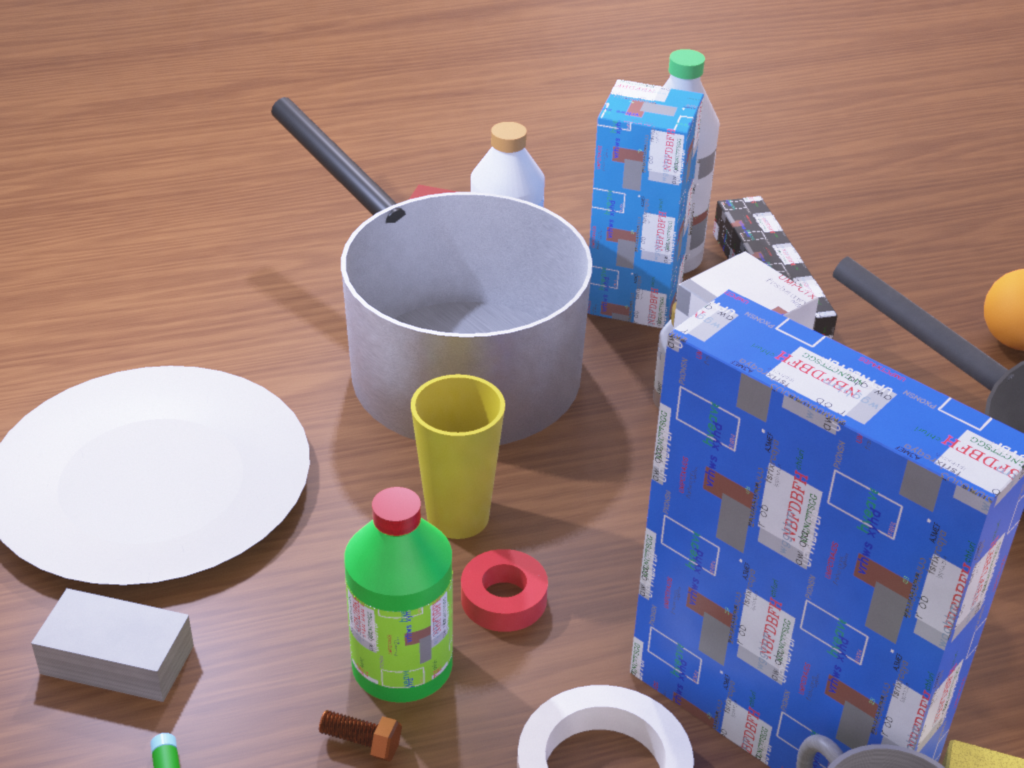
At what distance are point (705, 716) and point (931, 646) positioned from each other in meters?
0.215

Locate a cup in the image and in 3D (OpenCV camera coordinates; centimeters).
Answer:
[458, 456], at (-3.8, 5.1, 104.9)

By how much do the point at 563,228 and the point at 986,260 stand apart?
440mm

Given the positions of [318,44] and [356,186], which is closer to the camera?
[356,186]

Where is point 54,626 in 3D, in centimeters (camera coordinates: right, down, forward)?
(-30.6, 16.2, 99.8)

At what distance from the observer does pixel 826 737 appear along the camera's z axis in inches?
34.63

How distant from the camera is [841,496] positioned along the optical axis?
0.801m

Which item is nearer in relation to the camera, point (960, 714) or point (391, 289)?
point (960, 714)

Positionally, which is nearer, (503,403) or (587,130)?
(503,403)

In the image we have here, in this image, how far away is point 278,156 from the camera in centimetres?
152.6

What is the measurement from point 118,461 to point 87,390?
0.269 ft

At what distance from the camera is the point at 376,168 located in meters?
1.513

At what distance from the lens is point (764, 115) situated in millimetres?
1614

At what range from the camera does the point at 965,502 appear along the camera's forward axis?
744mm

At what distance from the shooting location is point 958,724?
3.252ft

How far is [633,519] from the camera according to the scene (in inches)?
44.60

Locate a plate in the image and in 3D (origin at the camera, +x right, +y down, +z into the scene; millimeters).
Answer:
(149, 474), at (-280, 70, 1153)

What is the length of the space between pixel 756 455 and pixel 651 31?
40.86 inches

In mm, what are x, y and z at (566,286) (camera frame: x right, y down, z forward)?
(46, -83, 1265)
